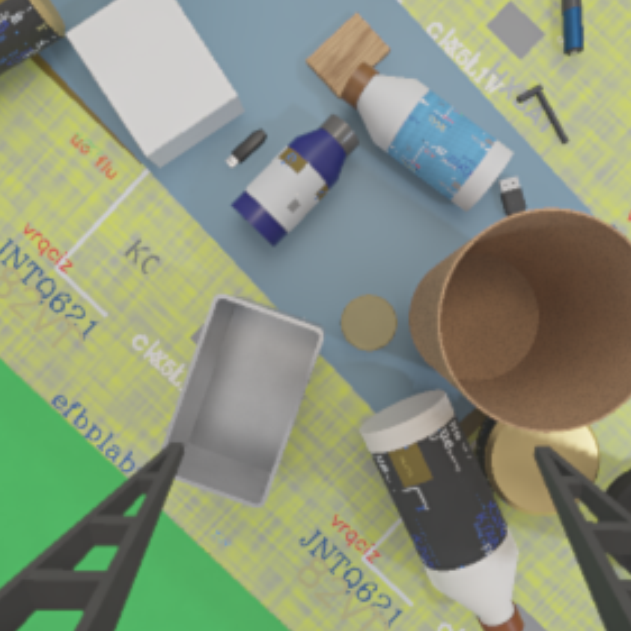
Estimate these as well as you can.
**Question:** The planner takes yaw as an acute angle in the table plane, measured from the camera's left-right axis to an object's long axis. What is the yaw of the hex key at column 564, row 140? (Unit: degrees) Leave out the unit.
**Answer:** 61

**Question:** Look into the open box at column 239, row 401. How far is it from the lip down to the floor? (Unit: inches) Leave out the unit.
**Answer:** 2.7

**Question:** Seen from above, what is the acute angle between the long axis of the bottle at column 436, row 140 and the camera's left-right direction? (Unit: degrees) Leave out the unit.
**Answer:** 37

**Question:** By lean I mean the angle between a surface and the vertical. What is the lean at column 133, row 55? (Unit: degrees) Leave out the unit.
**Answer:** 90

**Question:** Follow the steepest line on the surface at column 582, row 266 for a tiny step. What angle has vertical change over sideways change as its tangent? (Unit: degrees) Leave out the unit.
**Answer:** 88

